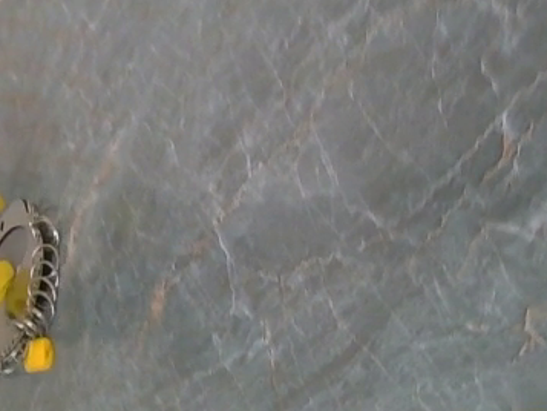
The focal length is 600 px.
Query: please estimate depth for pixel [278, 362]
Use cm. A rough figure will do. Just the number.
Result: 24
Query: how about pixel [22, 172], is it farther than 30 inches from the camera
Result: no
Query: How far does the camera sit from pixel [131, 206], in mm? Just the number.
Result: 337
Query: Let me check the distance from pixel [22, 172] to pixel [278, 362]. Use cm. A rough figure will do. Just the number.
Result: 31
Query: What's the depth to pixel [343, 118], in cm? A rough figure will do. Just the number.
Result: 23
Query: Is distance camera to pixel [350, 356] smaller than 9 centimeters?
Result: no
